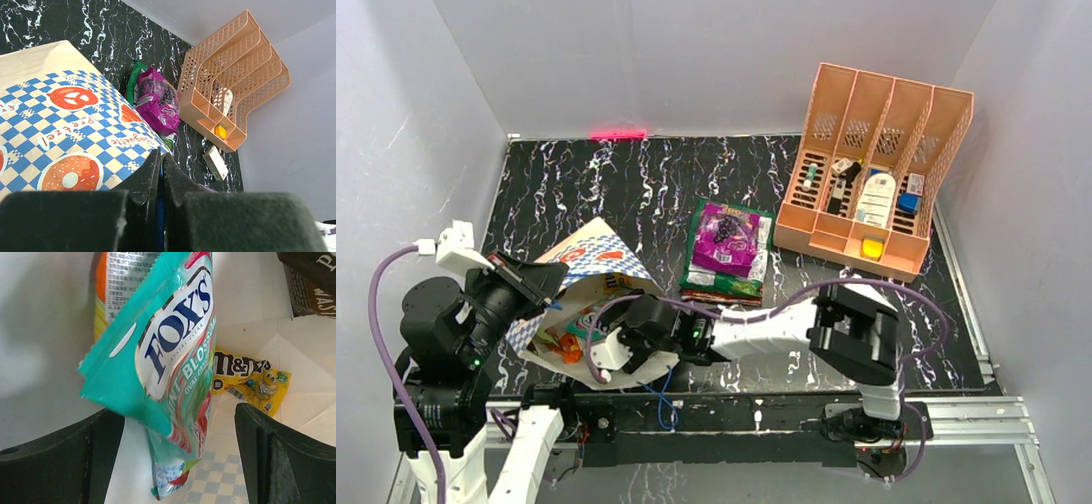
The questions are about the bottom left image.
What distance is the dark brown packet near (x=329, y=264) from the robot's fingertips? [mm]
140 mm away.
